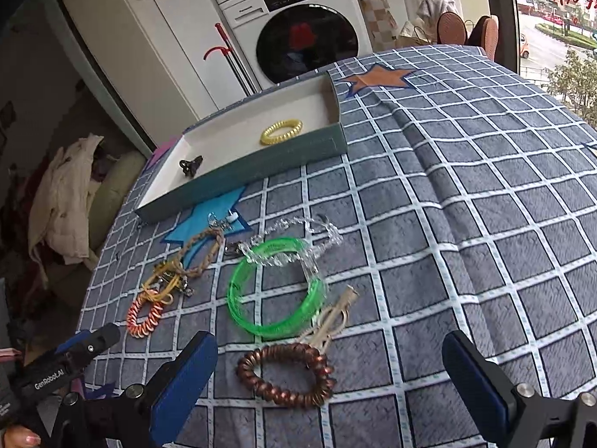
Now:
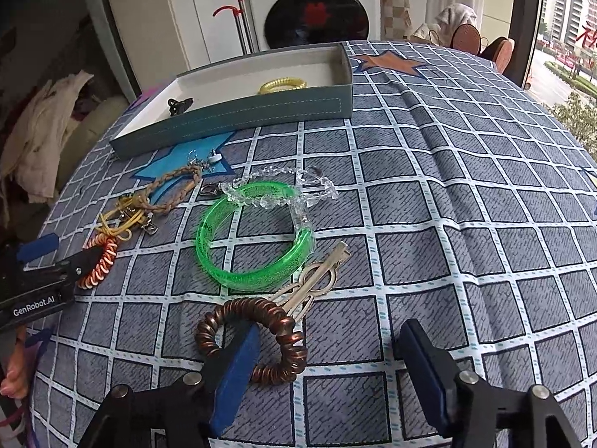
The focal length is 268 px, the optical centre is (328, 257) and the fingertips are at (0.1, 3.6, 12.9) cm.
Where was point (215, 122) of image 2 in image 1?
[226, 180]
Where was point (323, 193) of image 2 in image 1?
[328, 240]
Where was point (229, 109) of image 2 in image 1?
[237, 166]
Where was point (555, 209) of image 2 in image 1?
[557, 202]
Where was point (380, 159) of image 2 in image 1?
[377, 193]
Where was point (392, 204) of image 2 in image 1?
[392, 238]
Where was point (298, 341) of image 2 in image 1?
[329, 373]
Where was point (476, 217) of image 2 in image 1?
[473, 234]
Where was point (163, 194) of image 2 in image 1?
[193, 257]
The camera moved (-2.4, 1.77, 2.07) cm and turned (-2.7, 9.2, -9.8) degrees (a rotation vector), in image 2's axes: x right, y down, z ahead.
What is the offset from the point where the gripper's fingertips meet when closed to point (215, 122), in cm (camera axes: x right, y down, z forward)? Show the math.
Same point in image 1: (226, 180)
Lens distortion: too large to triangulate
Estimated depth: about 22.6 cm
Right of the camera: about -11.3 cm
Down from the camera: about -13.5 cm
From the fingertips = (right, down, depth) - fingertips = (-11.3, -13.5, 22.6) - (0.1, 3.6, 12.9) = (-11.4, -17.1, 9.7) cm
Between the fingers? no
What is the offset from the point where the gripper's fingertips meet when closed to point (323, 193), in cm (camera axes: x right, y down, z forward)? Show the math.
Same point in image 1: (328, 240)
Lens distortion: small
Without the rotation = (328, 240) rotated by (2.7, -9.2, 9.8) degrees = (289, 224)
Shift in x = 289 - 323 = -34 px
Pixels from centre = 289 - 328 = -39 px
Depth = (focal length * move right - pixels from centre * move ahead) / shift = (268 * (-2.4) - (-39) * 2.07) / (-34) = (-643.2 - (-80.73)) / (-34) = -562.47 / (-34) = 16.5 cm
Right of the camera: about -0.3 cm
Down from the camera: about -4.1 cm
From the fingertips = (right, down, depth) - fingertips = (-0.3, -4.1, 16.5) - (0.1, 3.6, 12.9) = (-0.4, -7.7, 3.6) cm
Between the fingers? no
